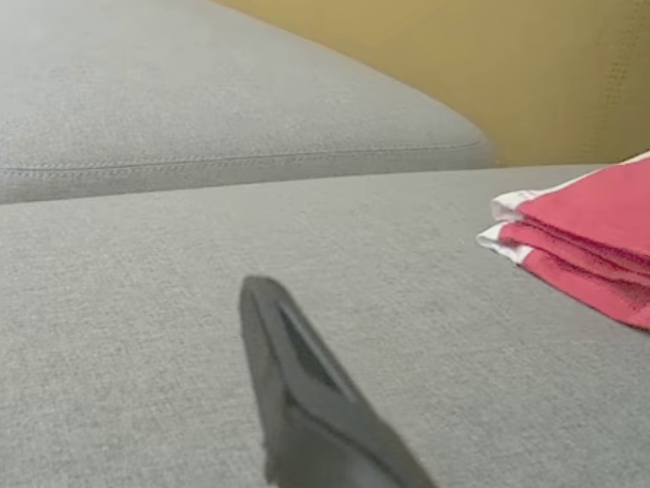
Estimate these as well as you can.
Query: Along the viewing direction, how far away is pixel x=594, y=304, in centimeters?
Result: approx. 36.7 centimeters
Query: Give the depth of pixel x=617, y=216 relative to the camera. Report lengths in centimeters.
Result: approx. 38.6 centimeters
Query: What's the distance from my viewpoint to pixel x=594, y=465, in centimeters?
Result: approx. 26.8 centimeters
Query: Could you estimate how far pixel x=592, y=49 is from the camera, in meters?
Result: approx. 0.774 meters
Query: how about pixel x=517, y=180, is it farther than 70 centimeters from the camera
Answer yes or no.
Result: no
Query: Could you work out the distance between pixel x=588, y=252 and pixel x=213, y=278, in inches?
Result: approx. 7.0 inches
